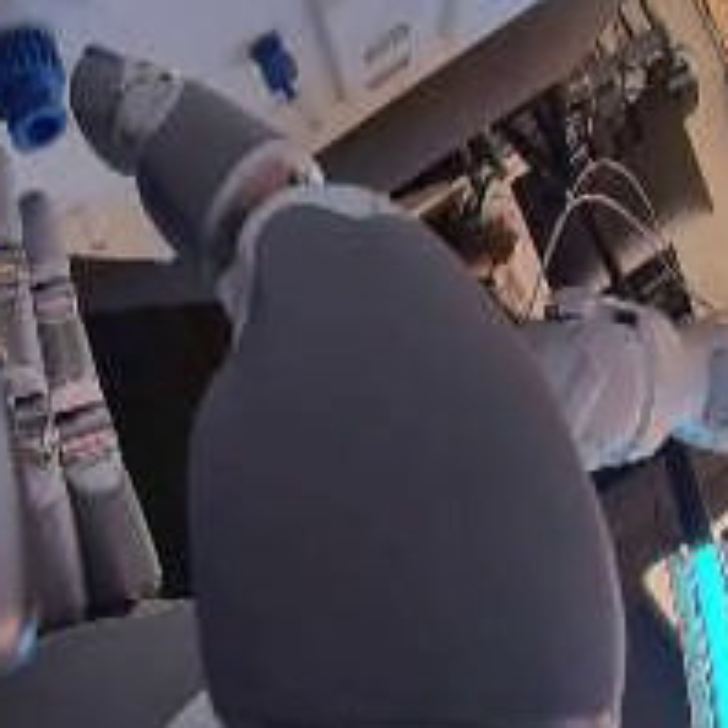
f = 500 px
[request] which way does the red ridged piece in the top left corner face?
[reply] the ridged piece in the top left corner is blue, not red.
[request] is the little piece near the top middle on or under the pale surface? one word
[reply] on
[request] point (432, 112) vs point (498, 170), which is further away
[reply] point (498, 170)
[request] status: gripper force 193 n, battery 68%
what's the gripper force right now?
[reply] the gripper force is 193 n.
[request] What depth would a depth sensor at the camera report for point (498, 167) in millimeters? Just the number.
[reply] 1419
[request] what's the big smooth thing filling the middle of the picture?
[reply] it's a grey part of a robot hand.
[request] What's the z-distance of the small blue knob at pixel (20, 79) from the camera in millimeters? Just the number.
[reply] 90
